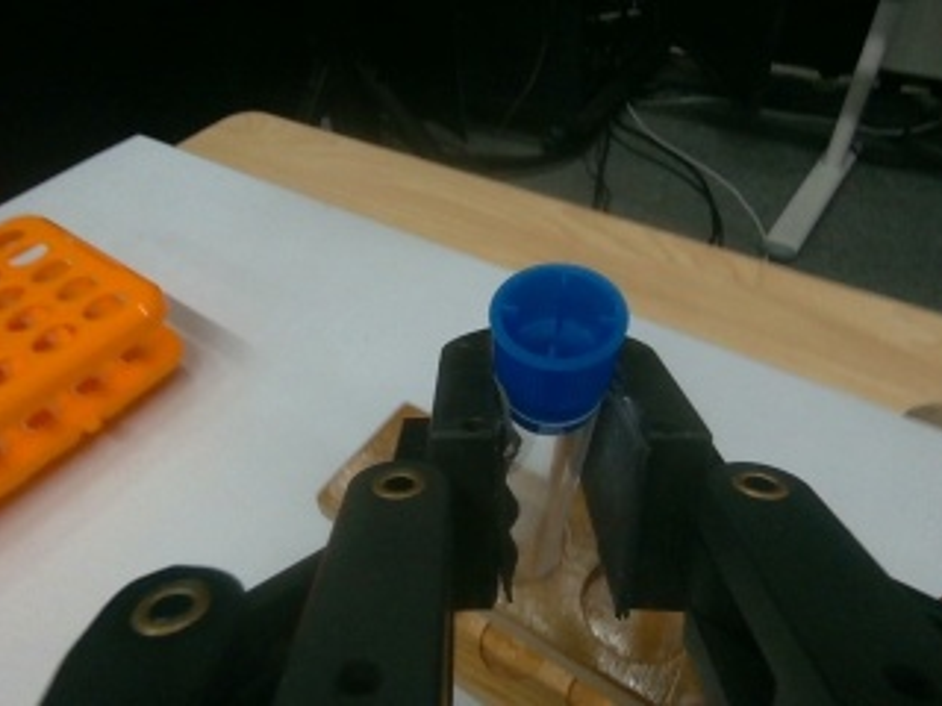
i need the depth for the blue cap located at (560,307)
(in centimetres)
Roughly 8.2 centimetres.
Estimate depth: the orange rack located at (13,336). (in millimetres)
258 millimetres from the camera.
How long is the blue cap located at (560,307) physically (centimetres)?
Around 2.2 centimetres, longest side.
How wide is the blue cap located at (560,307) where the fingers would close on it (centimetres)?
About 1.5 centimetres across.
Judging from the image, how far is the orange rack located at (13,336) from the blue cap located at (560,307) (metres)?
I'd say 0.266 metres.
